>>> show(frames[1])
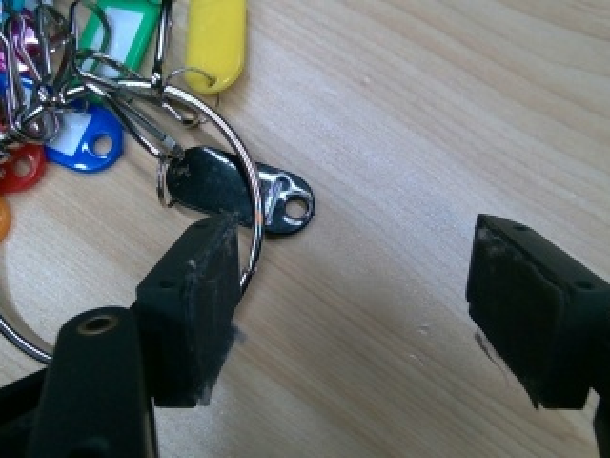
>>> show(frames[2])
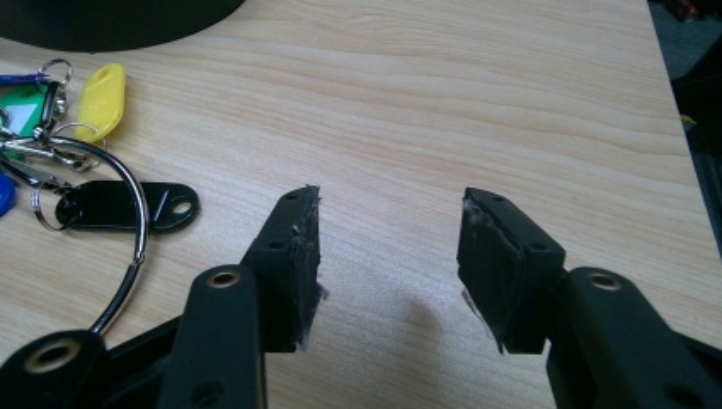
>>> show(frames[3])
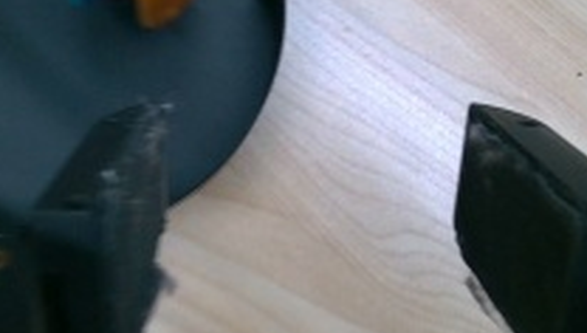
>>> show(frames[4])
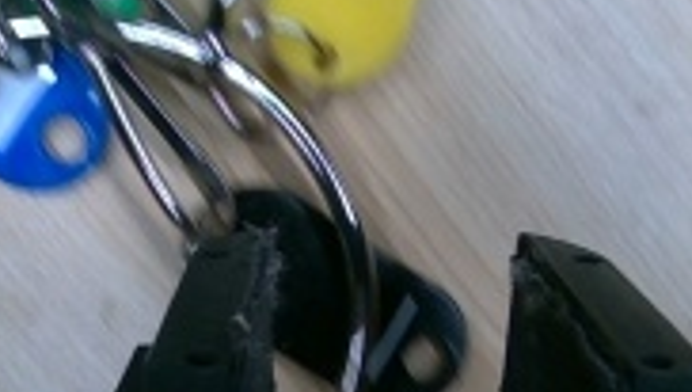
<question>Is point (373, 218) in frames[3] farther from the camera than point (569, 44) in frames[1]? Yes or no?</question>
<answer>Yes</answer>
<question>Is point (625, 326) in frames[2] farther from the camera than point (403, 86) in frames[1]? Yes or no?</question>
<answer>No</answer>
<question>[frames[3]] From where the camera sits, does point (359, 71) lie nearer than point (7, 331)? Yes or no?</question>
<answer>No</answer>
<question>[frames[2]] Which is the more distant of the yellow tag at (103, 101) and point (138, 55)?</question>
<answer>Point (138, 55)</answer>
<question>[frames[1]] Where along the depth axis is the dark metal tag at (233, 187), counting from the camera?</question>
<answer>13.1 centimetres</answer>
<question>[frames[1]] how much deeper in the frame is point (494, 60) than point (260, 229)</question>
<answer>2.3 centimetres</answer>
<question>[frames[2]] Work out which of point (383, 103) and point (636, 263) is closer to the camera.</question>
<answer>Point (636, 263)</answer>
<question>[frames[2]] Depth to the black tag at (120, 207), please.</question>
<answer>12.8 centimetres</answer>
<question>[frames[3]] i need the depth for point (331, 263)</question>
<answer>23.2 centimetres</answer>
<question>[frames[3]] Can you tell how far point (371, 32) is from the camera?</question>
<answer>24.2 centimetres</answer>
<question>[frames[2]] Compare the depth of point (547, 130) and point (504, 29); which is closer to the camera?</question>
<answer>Point (547, 130)</answer>
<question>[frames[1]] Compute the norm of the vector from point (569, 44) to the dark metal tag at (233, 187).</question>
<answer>13.8 centimetres</answer>
